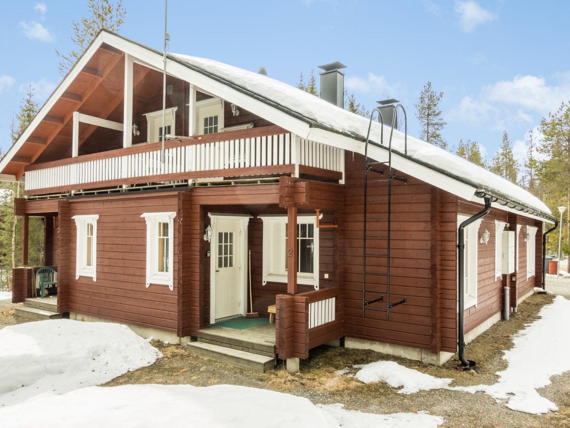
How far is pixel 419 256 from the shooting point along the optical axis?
745 centimetres

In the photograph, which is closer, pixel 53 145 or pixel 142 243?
pixel 142 243

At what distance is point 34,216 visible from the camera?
13180mm

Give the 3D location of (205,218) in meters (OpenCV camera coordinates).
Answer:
(-1.67, 0.10, 8.70)

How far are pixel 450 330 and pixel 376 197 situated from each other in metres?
2.70

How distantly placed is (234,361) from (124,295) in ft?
12.8

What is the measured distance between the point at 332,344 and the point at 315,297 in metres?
1.61

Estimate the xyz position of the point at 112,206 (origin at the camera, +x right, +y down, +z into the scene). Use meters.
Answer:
(-4.26, -0.18, 10.23)

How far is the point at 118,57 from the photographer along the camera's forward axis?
401 inches

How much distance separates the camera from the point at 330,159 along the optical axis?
7.98m

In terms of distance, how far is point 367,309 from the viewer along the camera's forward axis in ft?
23.9

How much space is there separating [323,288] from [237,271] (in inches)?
95.2

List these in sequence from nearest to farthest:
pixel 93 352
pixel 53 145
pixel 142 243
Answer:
pixel 93 352 < pixel 142 243 < pixel 53 145

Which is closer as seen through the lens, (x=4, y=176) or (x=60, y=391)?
(x=60, y=391)

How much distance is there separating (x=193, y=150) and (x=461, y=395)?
6449 millimetres

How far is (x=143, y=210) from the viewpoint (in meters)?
9.52

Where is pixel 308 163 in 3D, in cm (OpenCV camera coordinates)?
(42, -90, 734)

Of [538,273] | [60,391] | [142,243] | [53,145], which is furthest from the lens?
[538,273]

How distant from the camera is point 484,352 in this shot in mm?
8031

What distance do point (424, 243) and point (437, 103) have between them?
29.3m

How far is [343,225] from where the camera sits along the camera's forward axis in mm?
8281

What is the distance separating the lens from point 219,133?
8062 millimetres
